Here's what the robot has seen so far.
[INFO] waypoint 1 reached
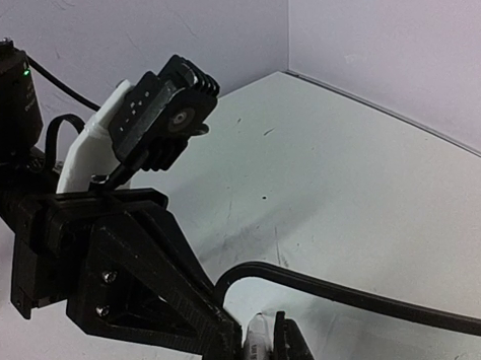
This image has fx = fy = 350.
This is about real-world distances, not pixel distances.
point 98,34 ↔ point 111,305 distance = 442 mm
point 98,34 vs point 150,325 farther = point 98,34
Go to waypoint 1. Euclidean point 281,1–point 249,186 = 442 mm
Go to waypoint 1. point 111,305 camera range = 157 mm
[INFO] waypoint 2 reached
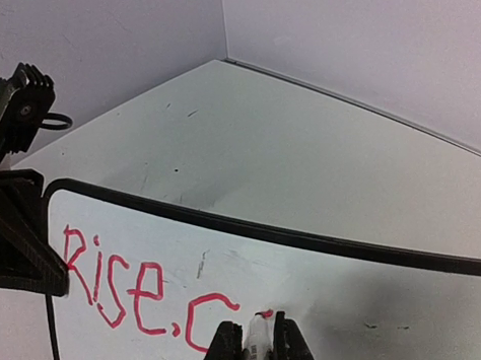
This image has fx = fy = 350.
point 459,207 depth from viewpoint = 371 mm
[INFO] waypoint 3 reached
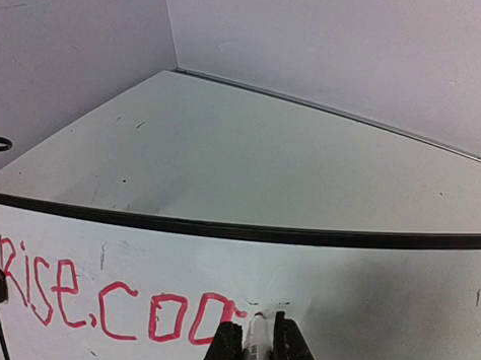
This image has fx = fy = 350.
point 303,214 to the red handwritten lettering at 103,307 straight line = 279 mm
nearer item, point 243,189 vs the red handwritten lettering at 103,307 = the red handwritten lettering at 103,307
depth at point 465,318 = 116 mm
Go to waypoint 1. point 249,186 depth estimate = 468 mm
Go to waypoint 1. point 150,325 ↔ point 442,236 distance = 358 mm
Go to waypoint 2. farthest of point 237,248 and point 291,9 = point 291,9
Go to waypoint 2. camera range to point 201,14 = 692 mm
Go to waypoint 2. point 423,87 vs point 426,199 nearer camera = point 426,199
